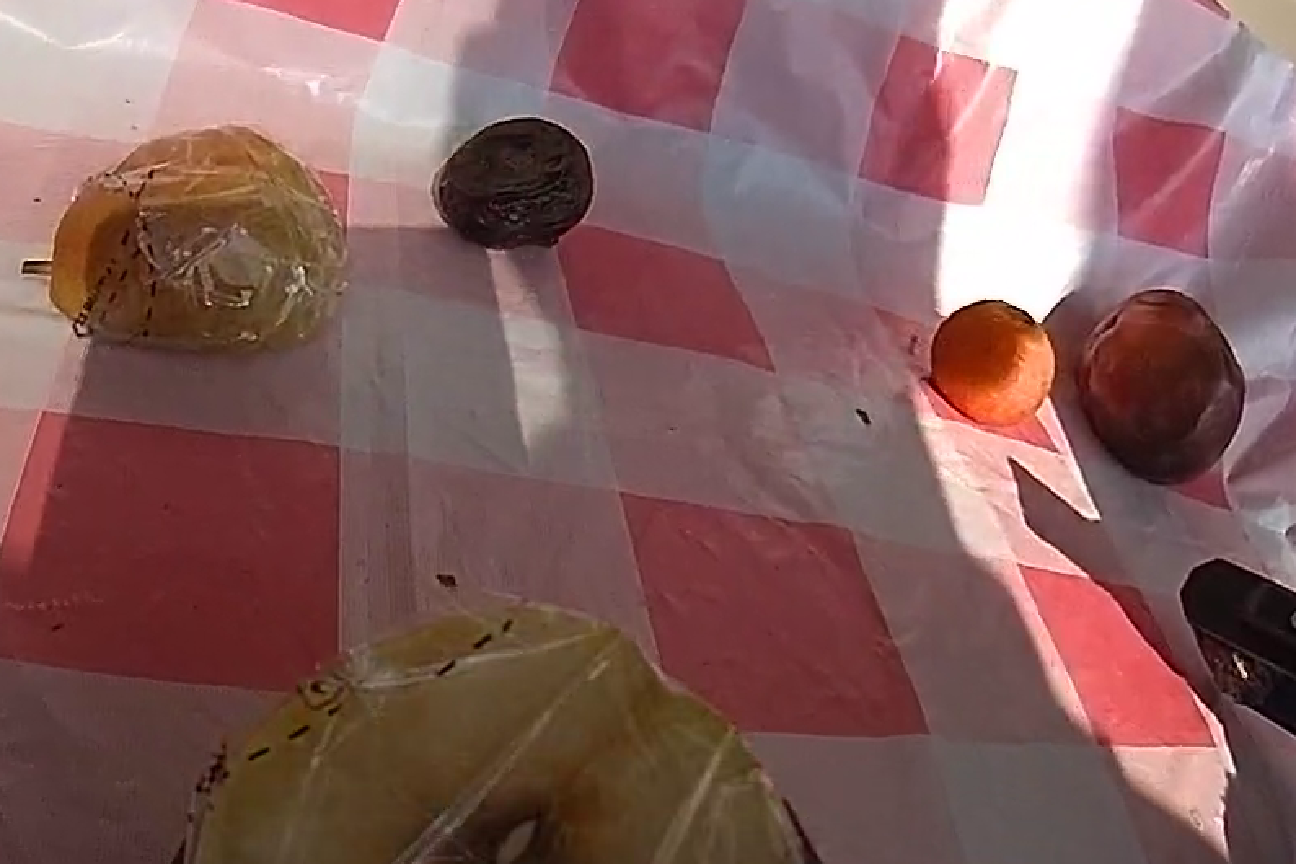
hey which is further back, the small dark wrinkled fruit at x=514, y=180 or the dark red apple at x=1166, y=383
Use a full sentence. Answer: In this photo, of the small dark wrinkled fruit at x=514, y=180 and the dark red apple at x=1166, y=383, the more distant one is the dark red apple.
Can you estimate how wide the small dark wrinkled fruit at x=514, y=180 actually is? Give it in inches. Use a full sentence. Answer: For the small dark wrinkled fruit at x=514, y=180, the width is 1.6 inches.
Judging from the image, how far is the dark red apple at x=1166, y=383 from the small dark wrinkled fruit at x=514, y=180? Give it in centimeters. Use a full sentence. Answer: The distance from the dark red apple at x=1166, y=383 to the small dark wrinkled fruit at x=514, y=180 is 21.8 centimeters.
